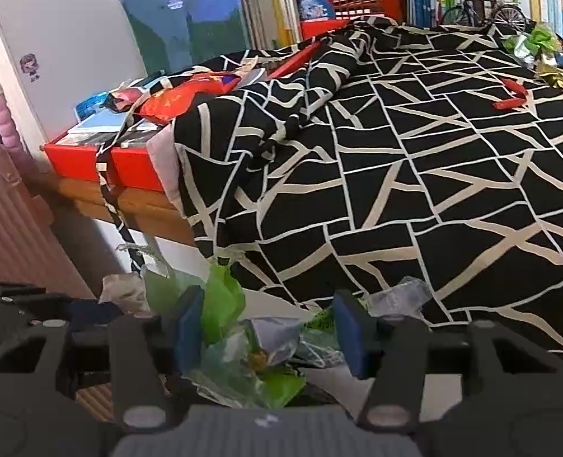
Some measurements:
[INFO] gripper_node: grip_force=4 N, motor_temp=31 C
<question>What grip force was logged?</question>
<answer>The logged grip force was 4 N.</answer>
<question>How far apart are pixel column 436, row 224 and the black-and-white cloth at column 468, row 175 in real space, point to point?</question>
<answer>0.073 metres</answer>
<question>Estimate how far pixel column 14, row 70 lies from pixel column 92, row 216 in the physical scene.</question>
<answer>0.249 metres</answer>
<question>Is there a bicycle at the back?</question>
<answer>Yes, a small bicycle is visible at the top right.</answer>
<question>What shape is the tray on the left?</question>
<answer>It looks rectangular.</answer>
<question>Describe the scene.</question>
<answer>A robot's gripper is in front of crumpled clear and green plastic wrappers beside a surface covered with a black patterned cloth. To the left, a red tray holds assorted packets and other items. Books and a small model bicycle are visible in the background.</answer>
